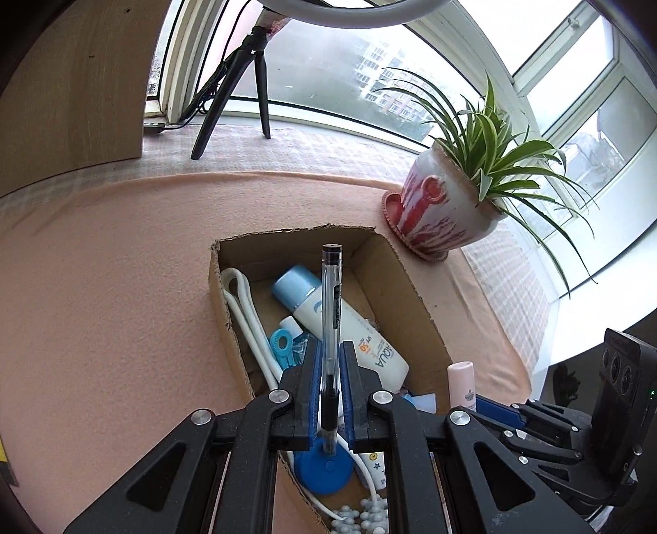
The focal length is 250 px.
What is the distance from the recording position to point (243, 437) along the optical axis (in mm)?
58

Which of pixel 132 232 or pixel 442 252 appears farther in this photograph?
pixel 442 252

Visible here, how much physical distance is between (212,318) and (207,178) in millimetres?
176

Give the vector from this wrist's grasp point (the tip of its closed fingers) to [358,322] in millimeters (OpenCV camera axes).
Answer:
(25, 2, 85)

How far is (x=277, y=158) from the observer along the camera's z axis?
1.161ft

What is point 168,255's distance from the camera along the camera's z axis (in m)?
0.202

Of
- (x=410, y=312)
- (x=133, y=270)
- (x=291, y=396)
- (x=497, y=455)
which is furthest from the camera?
(x=410, y=312)

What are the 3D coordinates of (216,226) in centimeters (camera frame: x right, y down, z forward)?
(-11.9, -5.7, 24.2)

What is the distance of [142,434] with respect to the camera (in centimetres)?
12.1

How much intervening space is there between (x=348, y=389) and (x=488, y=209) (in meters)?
0.305

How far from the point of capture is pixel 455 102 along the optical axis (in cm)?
56.5

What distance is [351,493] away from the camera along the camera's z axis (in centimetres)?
16.1

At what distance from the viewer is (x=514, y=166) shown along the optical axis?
0.729 feet

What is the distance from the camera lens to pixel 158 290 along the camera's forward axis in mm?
182

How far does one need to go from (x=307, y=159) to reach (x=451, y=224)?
25.1cm

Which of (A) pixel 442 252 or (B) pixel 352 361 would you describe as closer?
(B) pixel 352 361

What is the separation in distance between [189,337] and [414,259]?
1.051ft

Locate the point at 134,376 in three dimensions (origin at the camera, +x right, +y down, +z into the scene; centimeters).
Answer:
(-15.0, 7.4, 14.0)

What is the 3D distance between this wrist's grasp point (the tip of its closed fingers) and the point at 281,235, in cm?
10.2

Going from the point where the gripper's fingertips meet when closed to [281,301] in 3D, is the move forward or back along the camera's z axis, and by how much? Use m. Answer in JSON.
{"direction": "forward", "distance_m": 0.082}

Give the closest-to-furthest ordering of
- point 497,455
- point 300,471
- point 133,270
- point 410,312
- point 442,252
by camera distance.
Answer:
point 497,455 → point 300,471 → point 133,270 → point 410,312 → point 442,252

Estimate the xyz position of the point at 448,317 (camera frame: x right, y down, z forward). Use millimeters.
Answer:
(176, 56, 345)

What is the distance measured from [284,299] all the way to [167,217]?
0.504 ft

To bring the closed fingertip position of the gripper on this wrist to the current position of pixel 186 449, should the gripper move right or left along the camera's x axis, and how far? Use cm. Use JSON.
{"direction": "left", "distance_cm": 3.9}

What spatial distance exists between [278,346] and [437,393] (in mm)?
165

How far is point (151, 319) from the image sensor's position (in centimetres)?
16.8

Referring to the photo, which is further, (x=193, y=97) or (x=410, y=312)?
(x=193, y=97)
